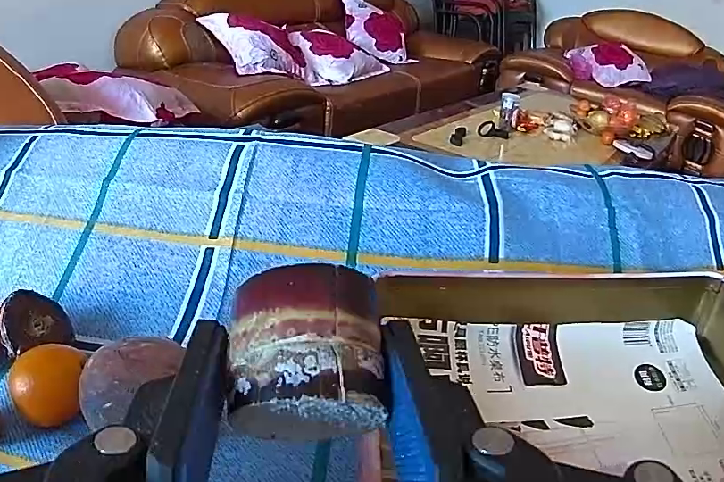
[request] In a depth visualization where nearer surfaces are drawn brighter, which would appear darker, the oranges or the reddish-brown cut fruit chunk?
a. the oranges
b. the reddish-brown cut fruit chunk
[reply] a
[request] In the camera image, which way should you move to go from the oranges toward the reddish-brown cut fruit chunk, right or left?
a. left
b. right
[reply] b
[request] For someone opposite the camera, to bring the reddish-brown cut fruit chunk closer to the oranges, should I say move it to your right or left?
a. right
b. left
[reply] a
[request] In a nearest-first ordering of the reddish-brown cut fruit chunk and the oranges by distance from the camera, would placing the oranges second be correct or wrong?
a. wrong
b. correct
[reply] b
